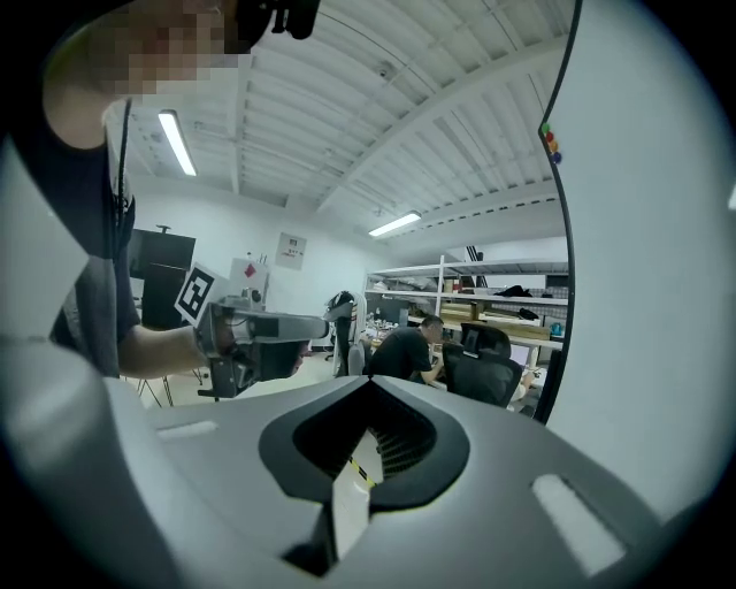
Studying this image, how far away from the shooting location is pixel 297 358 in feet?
0.67

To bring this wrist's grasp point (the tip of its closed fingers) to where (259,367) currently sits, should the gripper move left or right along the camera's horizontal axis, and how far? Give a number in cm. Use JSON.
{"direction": "left", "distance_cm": 12.5}

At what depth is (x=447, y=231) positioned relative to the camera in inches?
114.77

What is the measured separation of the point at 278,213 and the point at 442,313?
312.1cm

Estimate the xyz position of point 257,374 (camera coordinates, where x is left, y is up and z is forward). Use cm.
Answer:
(13.4, -9.8, 17.9)

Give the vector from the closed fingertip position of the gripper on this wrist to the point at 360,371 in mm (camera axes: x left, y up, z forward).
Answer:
(54, -520, 1118)

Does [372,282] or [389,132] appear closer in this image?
[389,132]

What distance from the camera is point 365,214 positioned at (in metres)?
3.16

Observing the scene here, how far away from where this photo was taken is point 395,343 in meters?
1.31

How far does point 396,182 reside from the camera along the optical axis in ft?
7.07

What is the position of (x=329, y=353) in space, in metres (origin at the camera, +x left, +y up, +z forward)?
(0.783, -1.209, 3.343)

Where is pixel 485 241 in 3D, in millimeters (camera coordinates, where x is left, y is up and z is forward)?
(-1913, 852, 2496)

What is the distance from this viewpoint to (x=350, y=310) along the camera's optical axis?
4.539 ft

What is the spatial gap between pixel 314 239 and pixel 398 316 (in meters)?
2.01

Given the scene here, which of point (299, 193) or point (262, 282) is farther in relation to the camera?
point (299, 193)

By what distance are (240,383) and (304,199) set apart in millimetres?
3418

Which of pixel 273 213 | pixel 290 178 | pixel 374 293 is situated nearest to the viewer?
pixel 290 178

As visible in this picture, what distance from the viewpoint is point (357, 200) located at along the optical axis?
2695mm

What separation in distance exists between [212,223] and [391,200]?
9.746ft

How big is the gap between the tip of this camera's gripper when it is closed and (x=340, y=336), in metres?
1.27

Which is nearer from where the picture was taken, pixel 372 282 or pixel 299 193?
pixel 299 193

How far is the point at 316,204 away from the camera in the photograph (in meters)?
3.01

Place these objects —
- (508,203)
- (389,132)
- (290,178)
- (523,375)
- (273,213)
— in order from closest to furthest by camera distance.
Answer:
(523,375)
(389,132)
(508,203)
(290,178)
(273,213)

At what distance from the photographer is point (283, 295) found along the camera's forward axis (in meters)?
2.75

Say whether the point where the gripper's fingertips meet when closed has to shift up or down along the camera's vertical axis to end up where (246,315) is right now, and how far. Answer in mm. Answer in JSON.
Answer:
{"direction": "up", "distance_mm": 30}

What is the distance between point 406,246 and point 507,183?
230.2 cm

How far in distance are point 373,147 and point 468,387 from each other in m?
2.24
